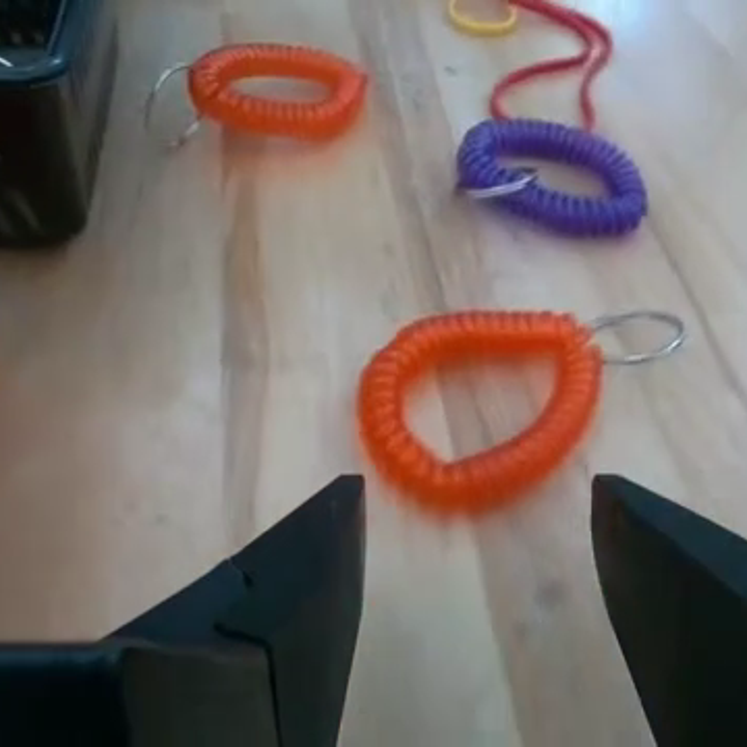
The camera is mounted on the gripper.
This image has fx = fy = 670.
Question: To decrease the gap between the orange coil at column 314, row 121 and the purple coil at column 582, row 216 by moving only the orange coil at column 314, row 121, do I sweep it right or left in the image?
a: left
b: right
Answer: b

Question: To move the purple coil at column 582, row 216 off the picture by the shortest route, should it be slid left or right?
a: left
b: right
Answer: b

